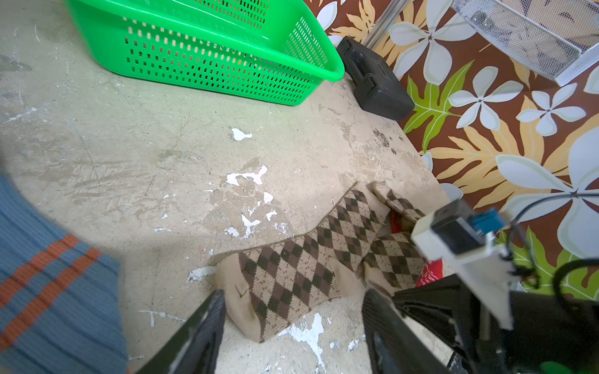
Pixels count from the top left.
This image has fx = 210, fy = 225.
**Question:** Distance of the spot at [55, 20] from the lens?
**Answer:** 24.0 centimeters.

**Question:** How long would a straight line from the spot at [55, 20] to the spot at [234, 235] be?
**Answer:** 30.9 centimeters.

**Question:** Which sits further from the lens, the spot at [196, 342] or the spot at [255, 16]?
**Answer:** The spot at [255, 16].

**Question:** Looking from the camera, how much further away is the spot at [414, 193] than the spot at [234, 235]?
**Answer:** 25.6 centimeters.

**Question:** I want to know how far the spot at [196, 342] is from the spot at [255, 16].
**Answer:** 53.1 centimeters.

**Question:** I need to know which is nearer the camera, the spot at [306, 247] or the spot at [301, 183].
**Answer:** The spot at [306, 247].

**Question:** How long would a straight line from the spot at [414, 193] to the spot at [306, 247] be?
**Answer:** 34.7 centimeters.

